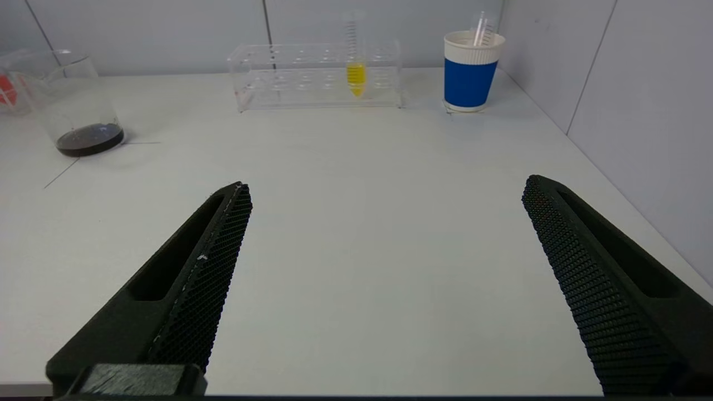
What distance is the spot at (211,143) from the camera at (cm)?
Depth: 44.8 centimetres.

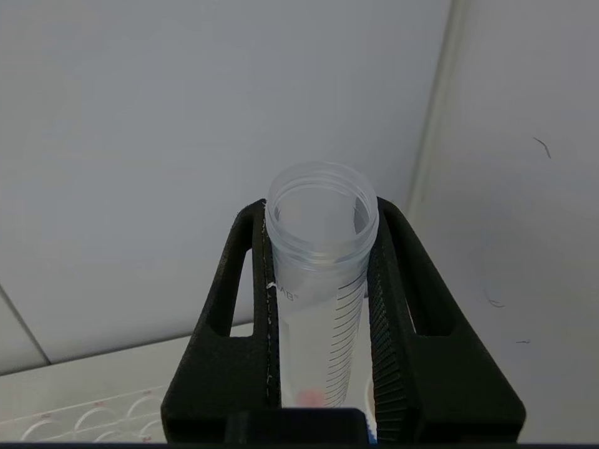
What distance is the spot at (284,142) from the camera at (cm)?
Depth: 34.9 centimetres.

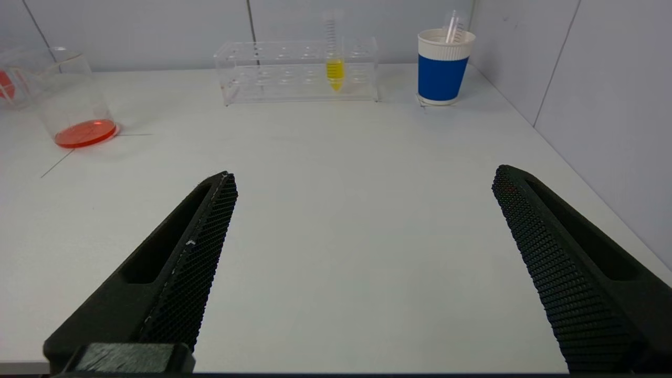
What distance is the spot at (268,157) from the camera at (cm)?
Depth: 39.8 centimetres.

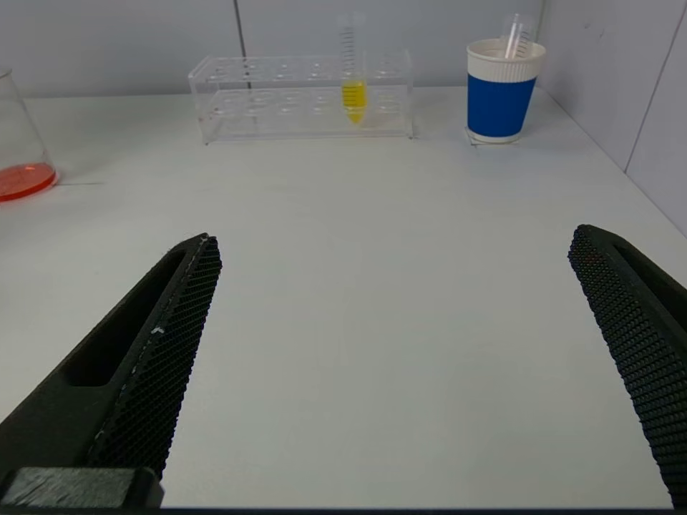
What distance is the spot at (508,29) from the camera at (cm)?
Depth: 62.9 centimetres.

